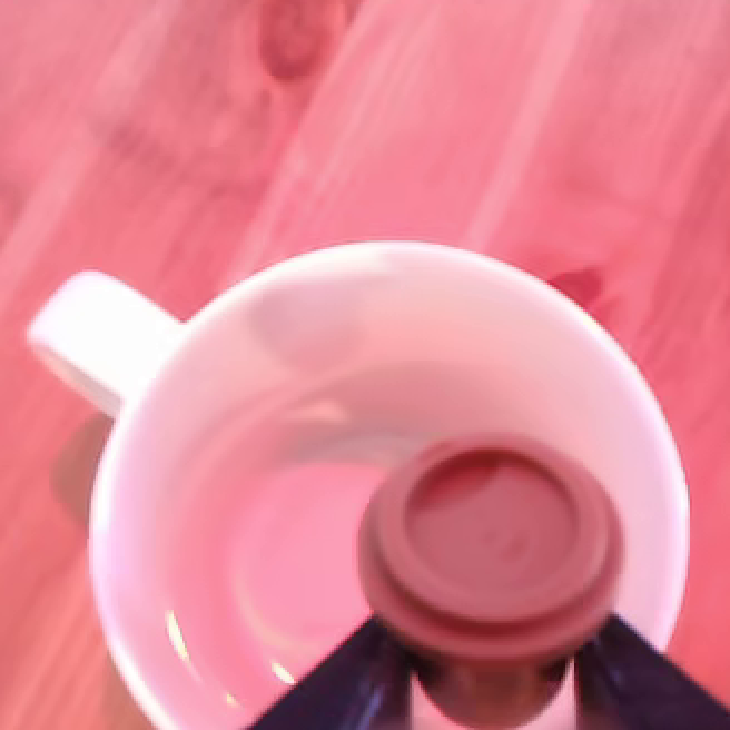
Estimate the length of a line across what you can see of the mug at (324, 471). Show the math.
True span ≈ 8.1 cm
Edge pixels: (90, 528), (650, 392)
Apparent span = √((650 − 90)² + (528 − 392)²) = 576 px
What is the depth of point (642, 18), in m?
0.258
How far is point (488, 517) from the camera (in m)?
0.102
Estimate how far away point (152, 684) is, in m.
0.130
